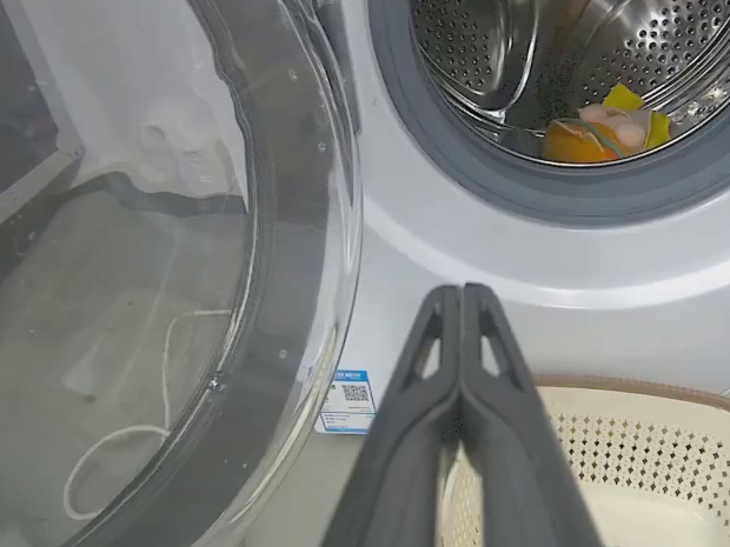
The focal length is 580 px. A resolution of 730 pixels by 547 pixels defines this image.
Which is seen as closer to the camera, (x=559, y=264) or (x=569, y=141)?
(x=559, y=264)

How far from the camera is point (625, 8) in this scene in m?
0.695

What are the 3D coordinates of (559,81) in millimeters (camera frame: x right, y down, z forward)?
(272, -271, 775)

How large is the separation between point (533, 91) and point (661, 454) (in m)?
0.514

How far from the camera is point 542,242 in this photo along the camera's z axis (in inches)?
19.65

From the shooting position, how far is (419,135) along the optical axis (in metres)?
0.466

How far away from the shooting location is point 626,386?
0.530 metres

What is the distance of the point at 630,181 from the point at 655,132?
0.682ft

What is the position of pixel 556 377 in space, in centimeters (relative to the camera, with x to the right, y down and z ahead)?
(19.1, 10.6, 55.8)

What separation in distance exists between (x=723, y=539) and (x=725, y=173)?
1.225ft

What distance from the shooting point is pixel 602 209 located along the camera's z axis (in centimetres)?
46.7

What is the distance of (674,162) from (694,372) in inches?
8.66

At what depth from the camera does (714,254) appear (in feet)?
1.509

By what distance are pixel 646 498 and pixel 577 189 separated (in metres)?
0.355

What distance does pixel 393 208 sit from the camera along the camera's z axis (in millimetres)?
513

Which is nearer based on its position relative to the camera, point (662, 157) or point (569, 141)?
point (662, 157)

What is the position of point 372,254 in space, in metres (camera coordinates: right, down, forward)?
(0.008, -0.016, 0.522)

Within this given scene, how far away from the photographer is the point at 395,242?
0.518 metres

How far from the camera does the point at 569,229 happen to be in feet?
1.589

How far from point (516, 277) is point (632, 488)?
0.282 m
